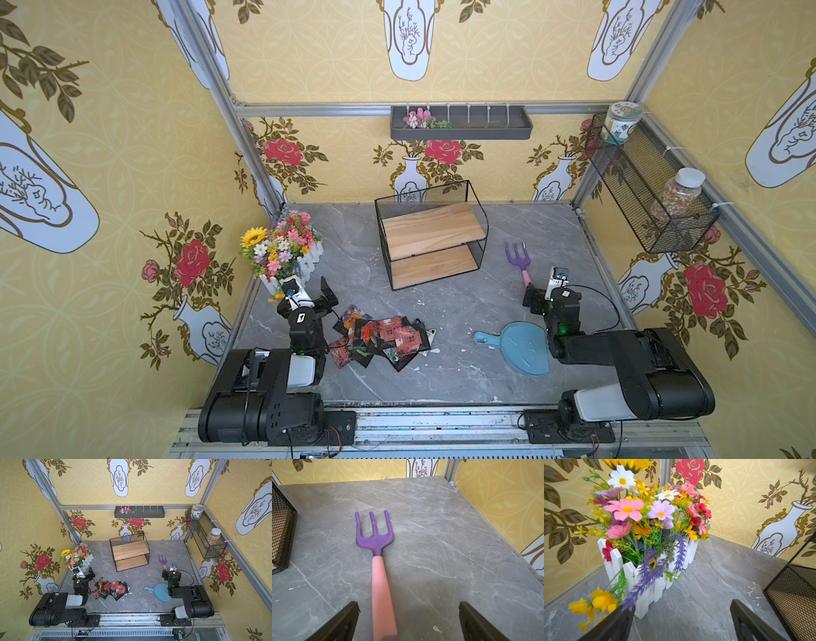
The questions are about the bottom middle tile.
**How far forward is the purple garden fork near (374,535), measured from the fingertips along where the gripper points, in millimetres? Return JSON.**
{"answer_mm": 139}

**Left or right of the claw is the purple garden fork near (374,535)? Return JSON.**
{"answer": "left"}

